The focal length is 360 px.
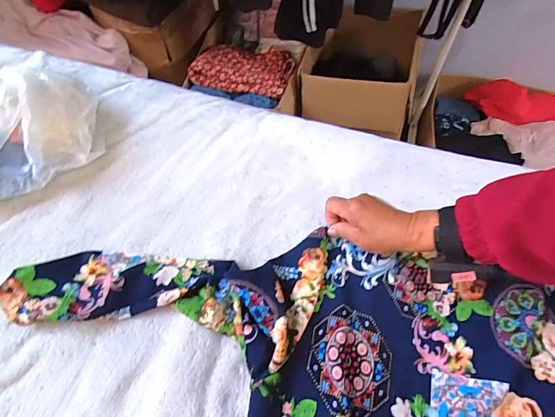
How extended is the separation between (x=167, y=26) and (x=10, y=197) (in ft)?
2.181

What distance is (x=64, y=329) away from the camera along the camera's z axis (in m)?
0.441

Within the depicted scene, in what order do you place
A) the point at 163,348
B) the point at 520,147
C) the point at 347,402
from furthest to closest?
1. the point at 520,147
2. the point at 163,348
3. the point at 347,402

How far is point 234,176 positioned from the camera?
0.565m

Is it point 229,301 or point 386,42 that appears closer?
point 229,301

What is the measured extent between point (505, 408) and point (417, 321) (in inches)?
4.77

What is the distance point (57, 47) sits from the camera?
3.052 feet

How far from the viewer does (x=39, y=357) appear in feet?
1.392

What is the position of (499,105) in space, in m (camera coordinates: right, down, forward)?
(0.751, -0.349, 1.193)

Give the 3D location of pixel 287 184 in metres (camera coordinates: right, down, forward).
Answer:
(0.016, -0.037, 0.560)

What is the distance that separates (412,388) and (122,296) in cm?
35.8

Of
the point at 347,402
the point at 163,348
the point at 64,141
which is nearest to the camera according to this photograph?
the point at 347,402

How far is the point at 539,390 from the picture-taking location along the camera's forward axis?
405 millimetres

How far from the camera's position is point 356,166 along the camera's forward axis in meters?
0.576

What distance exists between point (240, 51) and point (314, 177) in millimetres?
716

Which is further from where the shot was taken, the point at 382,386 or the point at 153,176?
the point at 153,176

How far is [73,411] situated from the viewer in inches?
15.62

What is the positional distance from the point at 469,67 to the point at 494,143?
30.7 cm

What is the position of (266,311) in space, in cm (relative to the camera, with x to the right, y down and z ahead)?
(-1.3, 12.0, 42.3)

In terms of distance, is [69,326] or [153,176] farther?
[153,176]

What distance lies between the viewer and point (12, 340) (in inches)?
16.97

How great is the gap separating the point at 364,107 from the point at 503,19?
53.3 cm

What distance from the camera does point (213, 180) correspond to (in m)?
0.560
